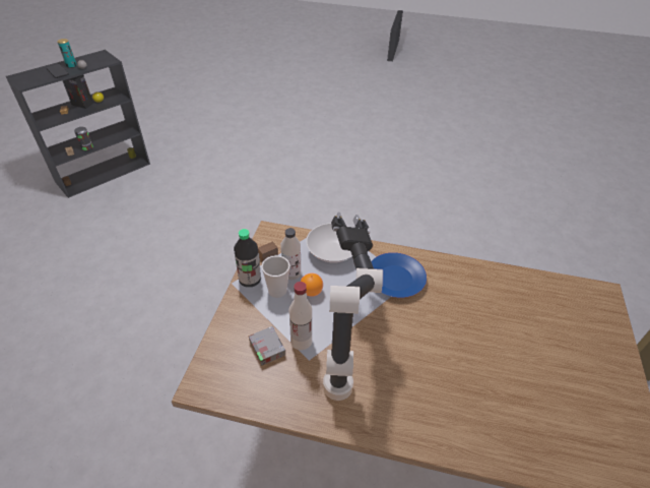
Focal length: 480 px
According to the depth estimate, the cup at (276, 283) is 1.36 meters from the camera.
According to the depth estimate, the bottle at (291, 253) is 1.39 meters from the camera.
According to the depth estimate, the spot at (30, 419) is 1.83 meters from the camera.
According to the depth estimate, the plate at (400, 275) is 1.49 meters from the camera.
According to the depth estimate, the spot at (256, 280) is 1.44 meters from the camera.
